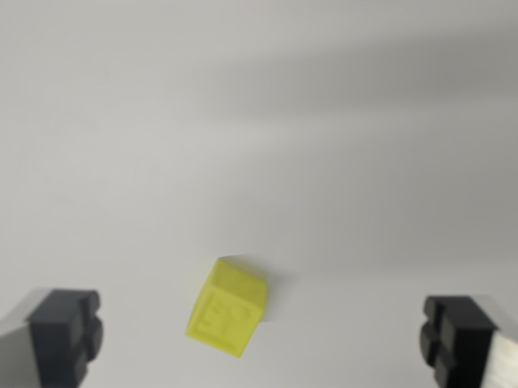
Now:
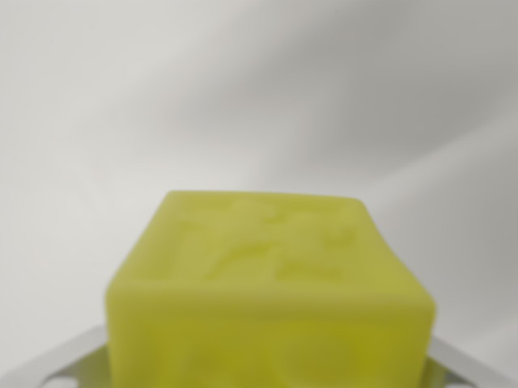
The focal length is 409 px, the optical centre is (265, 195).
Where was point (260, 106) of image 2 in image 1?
[241, 253]
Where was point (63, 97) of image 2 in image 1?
[140, 207]
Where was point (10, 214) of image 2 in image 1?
[77, 251]
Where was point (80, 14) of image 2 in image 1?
[169, 174]
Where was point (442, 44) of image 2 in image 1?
[343, 263]
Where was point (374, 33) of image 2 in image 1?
[312, 244]
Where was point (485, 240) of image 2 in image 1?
[330, 367]
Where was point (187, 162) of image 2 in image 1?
[190, 264]
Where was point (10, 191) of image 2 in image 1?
[84, 240]
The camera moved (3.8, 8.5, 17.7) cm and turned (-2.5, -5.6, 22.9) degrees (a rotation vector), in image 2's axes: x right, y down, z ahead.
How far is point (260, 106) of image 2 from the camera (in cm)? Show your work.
Same point in image 1: (241, 253)
Lens distortion: small
Corrected for the turn = (241, 253) rotated by (2.5, 5.6, -22.9) degrees = (301, 232)
Parallax in y = 232 - 106 = 126 px
Pixels from centre = 232 - 195 = 37 px
Depth = (focal length * move down - pixels from centre * move ahead) / parallax = (409 * 8.5 - 37 * 17.7) / 126 = (3476.5 - 654.9) / 126 = 2821.6 / 126 = 22.4 cm
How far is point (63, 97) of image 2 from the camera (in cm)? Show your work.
Same point in image 1: (140, 207)
Lens distortion: small
Corrected for the turn = (140, 207) rotated by (2.5, 5.6, -22.9) degrees = (192, 228)
Parallax in y = 228 - 97 = 131 px
Pixels from centre = 228 - 195 = 33 px
Depth = (focal length * move down - pixels from centre * move ahead) / parallax = (409 * 8.5 - 33 * 17.7) / 131 = (3476.5 - 584.1) / 131 = 2892.4 / 131 = 22.1 cm
